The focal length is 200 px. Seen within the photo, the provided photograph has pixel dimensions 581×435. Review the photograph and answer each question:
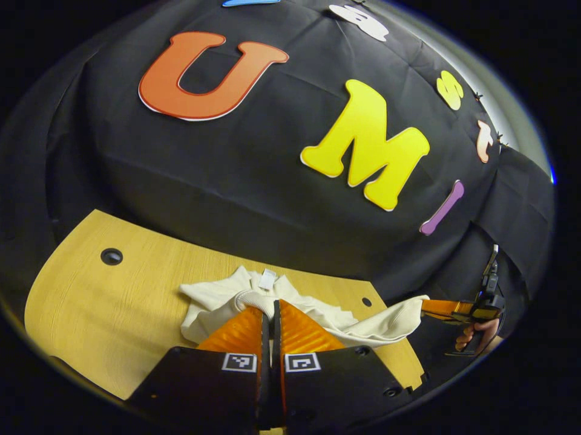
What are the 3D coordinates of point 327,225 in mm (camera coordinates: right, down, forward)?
(103, 26, 537)

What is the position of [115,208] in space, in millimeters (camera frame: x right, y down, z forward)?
(-479, -33, 373)

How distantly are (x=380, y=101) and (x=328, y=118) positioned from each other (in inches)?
6.74

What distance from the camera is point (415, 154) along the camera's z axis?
47.3cm

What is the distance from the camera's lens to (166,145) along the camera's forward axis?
0.336 metres

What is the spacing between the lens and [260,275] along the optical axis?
1.677 feet

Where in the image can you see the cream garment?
(229, 301)

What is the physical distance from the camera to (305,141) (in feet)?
1.318

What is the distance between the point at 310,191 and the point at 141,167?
41.9 cm

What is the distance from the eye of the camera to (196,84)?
0.283m

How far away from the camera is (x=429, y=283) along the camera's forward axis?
2.676 ft

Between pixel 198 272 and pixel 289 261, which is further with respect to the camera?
pixel 289 261

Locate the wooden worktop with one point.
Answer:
(89, 315)

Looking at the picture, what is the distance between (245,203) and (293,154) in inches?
6.77

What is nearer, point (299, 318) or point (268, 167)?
point (299, 318)

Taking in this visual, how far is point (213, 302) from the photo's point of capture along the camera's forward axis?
339mm

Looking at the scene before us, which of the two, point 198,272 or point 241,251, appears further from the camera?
point 241,251

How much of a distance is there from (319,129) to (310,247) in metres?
0.373

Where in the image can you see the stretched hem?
(403, 315)

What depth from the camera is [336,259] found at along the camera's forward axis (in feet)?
2.058
